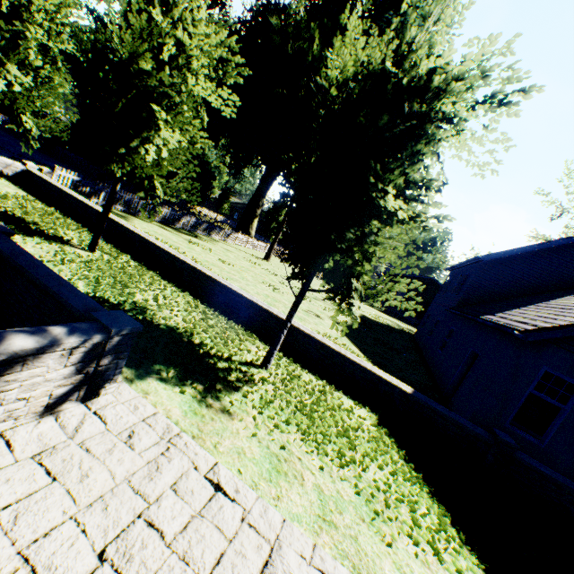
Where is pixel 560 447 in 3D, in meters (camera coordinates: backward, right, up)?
(-7.94, 7.56, -4.43)

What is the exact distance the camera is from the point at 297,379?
6.80 meters

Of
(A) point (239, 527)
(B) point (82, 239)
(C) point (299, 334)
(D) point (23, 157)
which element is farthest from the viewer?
(D) point (23, 157)

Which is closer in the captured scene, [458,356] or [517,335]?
[517,335]

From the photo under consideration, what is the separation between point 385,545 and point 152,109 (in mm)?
9274

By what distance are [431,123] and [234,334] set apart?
627cm

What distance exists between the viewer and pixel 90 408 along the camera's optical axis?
356cm

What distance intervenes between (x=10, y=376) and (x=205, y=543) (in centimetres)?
244

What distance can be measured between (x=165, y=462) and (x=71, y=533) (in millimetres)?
1041

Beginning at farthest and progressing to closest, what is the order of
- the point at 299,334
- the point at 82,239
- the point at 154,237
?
the point at 154,237, the point at 82,239, the point at 299,334

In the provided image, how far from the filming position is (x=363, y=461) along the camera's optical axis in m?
5.07

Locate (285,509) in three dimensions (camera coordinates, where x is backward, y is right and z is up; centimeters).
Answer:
(-347, -2, -269)

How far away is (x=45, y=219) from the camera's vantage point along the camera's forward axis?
955 centimetres

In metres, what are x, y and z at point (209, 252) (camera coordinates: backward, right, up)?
(-18.59, -5.03, 2.24)

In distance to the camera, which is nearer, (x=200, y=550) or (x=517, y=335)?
(x=200, y=550)

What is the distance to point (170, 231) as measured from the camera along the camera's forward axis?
1936 cm

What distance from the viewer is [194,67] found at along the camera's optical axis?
741 cm

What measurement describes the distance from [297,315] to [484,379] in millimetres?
7318

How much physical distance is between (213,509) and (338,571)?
4.89 feet

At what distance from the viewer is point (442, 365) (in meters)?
13.9

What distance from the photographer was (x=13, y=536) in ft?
7.18

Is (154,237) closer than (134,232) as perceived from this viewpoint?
No

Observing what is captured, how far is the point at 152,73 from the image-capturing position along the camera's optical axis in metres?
6.61
